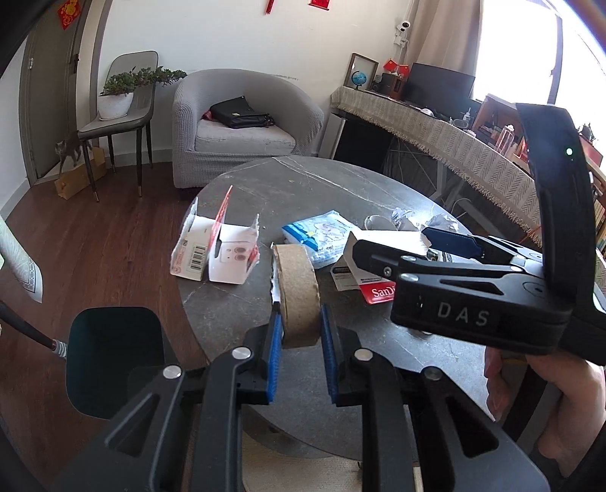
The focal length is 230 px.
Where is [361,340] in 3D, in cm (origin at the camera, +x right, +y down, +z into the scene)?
(4.5, 6.7, 16.1)

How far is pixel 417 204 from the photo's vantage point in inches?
15.30

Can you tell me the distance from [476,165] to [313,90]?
1.231 meters

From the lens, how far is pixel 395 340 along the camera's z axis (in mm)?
166

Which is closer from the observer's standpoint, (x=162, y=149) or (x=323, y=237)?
(x=323, y=237)

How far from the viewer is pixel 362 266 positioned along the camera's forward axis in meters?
0.139

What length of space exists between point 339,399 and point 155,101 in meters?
1.641

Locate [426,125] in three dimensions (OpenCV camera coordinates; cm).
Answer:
(59.1, -59.3, 86.9)

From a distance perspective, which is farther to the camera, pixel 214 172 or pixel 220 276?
pixel 214 172

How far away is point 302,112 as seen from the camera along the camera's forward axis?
0.983m

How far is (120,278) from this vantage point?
2.176 feet

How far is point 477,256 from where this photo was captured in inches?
5.59

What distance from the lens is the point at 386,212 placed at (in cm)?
32.5

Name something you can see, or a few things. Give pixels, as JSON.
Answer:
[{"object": "brown cardboard tape ring", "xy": [297, 295]}, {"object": "dark green chair", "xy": [110, 356]}]

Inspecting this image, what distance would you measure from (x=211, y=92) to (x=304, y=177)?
1.172 m

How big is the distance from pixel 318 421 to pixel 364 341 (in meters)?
0.070

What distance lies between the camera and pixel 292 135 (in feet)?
3.512

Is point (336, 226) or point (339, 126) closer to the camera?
point (336, 226)
